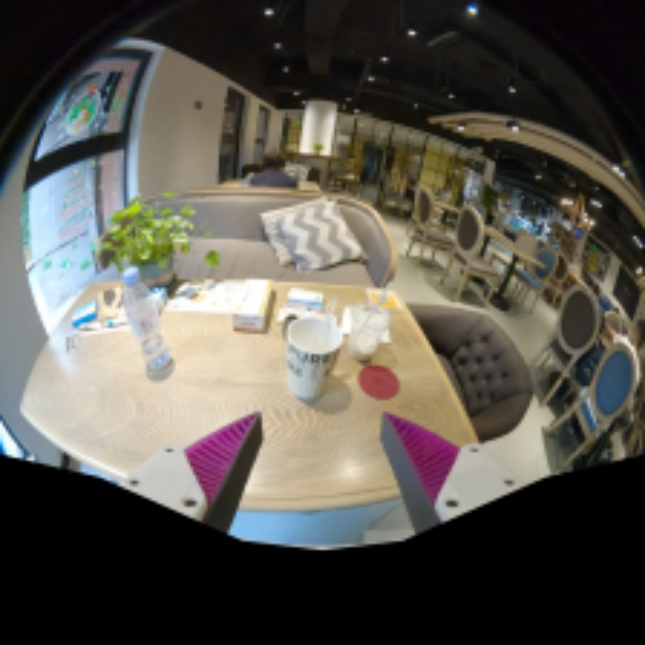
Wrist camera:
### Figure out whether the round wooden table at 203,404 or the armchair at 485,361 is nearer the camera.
round wooden table

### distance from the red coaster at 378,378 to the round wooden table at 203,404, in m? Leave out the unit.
0.356

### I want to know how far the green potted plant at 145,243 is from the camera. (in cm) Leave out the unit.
50.5

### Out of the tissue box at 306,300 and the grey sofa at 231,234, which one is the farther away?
grey sofa

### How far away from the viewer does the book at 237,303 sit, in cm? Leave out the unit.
56.5

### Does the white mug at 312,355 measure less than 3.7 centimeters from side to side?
No.

